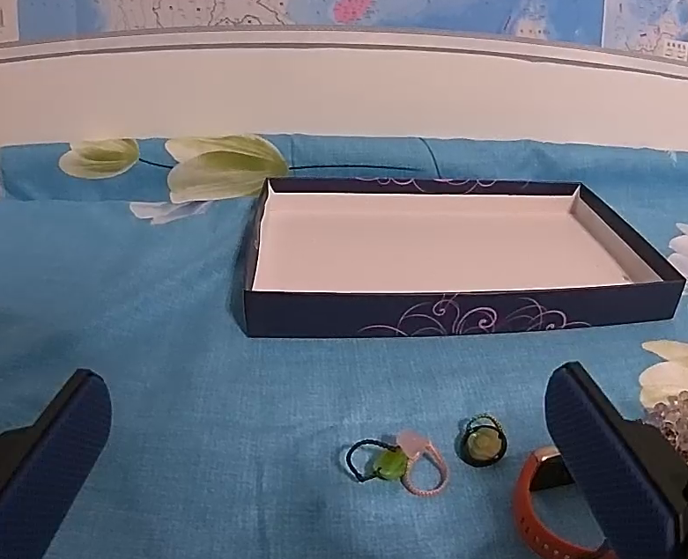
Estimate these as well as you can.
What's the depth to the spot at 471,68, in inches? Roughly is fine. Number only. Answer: 20
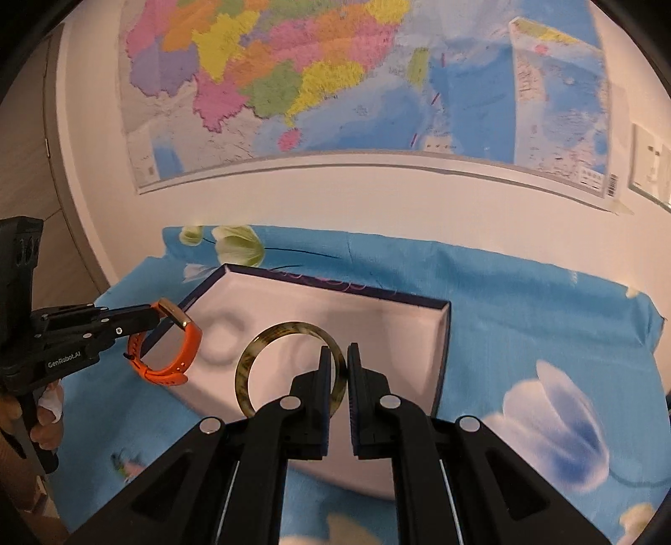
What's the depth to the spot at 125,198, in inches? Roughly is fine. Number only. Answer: 21
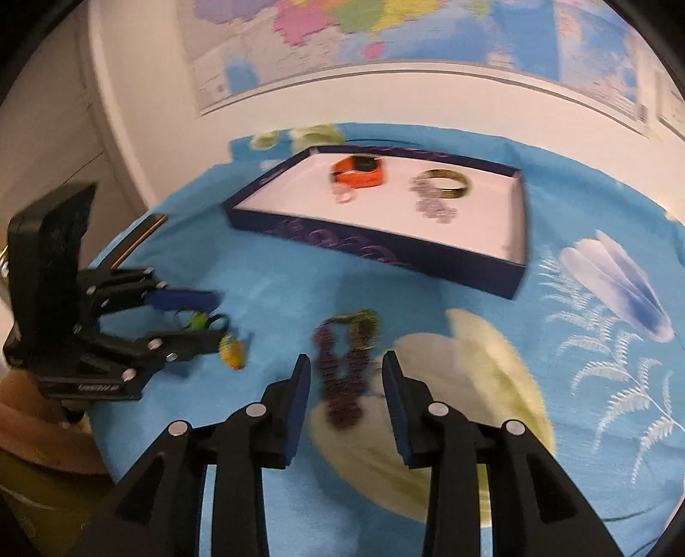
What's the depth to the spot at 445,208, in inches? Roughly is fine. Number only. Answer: 9
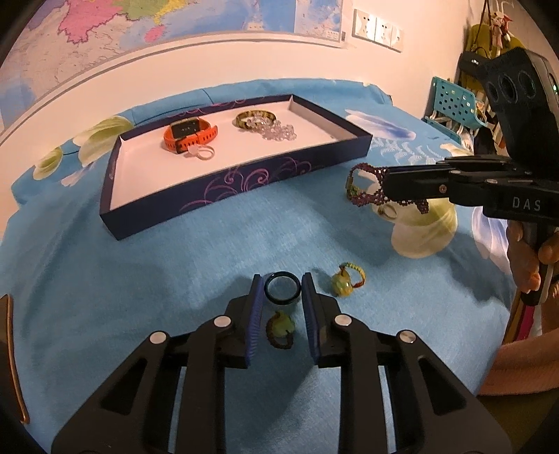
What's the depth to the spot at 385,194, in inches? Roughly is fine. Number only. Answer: 5
